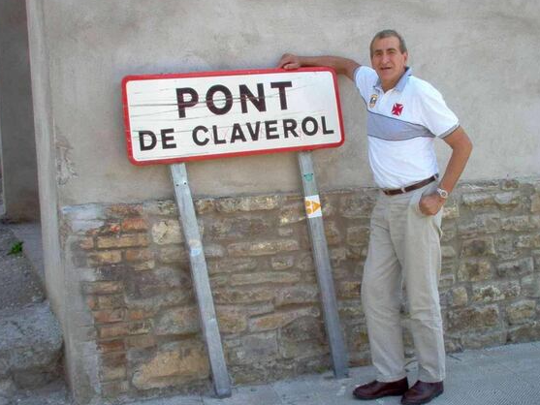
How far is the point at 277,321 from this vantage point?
16.2 feet

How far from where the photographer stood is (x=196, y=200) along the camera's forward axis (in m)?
4.75

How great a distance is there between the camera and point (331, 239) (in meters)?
5.04

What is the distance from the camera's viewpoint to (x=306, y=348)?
16.5 ft

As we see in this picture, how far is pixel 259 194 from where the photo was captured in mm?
4888

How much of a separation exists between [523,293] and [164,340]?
2.37 m

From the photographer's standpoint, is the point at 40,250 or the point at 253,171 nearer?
the point at 253,171

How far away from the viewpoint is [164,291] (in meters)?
4.71

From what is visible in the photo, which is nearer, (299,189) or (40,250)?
(299,189)

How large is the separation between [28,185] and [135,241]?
2.80 metres

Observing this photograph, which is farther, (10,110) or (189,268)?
(10,110)

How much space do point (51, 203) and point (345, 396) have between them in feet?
6.38

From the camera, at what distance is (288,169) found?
16.2 ft

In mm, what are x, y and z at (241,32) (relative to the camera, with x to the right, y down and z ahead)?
(-156, -948, 4776)

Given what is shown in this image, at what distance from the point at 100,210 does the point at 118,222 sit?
11cm

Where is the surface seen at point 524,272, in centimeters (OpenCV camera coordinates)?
(166, 46, 551)

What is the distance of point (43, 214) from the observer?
5.20 metres

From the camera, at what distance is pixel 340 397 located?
4764 millimetres

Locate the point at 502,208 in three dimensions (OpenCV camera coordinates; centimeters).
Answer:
(149, 4, 541)

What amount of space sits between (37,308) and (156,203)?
1.21 metres

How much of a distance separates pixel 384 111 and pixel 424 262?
0.82 m
